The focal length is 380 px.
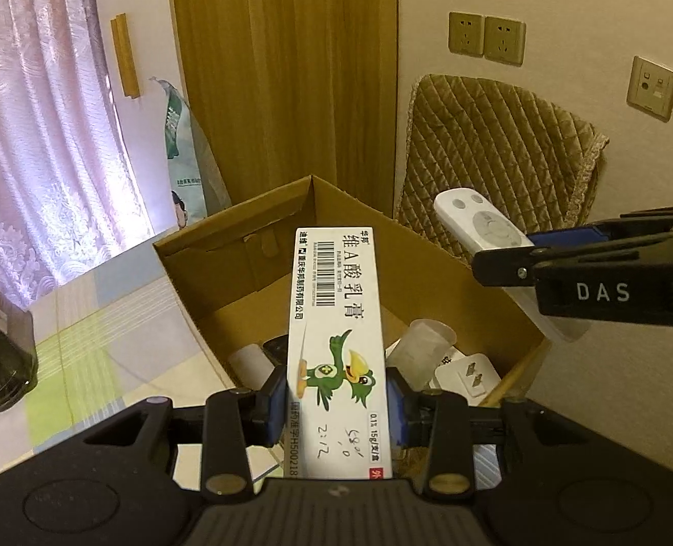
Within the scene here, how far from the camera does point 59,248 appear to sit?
117.9 cm

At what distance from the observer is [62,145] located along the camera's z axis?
3.332 ft

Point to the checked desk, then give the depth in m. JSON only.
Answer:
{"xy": [107, 334], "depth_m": 0.442}

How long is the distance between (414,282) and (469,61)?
1.786 feet

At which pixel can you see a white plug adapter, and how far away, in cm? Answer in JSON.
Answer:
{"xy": [468, 375], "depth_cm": 31.1}

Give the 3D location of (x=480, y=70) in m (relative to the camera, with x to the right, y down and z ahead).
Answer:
(0.285, -0.405, 0.647)

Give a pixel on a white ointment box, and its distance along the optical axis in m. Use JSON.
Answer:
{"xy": [337, 345], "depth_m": 0.146}

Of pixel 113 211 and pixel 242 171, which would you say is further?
pixel 113 211

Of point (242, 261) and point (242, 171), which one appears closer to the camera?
point (242, 261)

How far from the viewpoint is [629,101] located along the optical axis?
445mm

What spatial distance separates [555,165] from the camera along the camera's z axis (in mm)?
559

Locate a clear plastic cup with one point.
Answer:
(424, 350)

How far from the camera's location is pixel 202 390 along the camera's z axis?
38.2 centimetres

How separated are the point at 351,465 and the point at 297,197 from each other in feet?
1.224

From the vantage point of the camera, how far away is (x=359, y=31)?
2.218 feet

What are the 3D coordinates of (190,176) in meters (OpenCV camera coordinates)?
(-0.178, -0.119, 0.433)

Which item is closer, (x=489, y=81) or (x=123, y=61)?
(x=489, y=81)

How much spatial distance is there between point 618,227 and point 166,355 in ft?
1.487

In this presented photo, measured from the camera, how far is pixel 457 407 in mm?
91

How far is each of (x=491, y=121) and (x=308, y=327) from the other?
64.8 cm

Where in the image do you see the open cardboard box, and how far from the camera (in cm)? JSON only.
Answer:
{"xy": [225, 242], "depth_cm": 42.3}

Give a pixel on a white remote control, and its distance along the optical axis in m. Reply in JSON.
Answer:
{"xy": [486, 227], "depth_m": 0.202}

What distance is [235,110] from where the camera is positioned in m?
0.604
